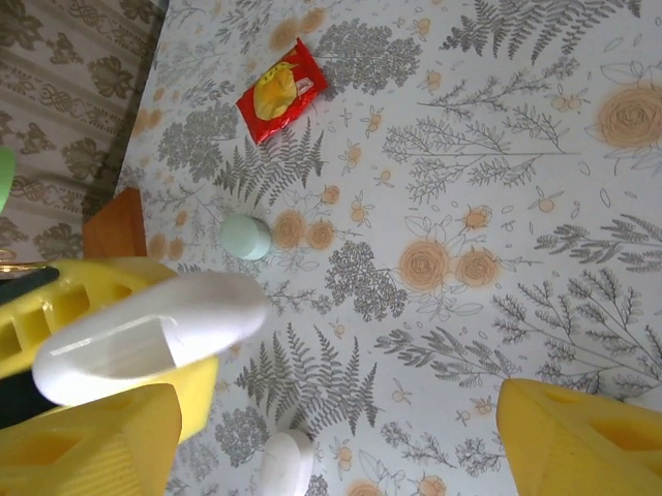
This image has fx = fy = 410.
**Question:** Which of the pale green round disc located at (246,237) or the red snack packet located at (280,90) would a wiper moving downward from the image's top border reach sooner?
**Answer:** the red snack packet

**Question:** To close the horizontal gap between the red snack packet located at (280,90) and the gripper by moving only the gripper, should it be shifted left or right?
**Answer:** left

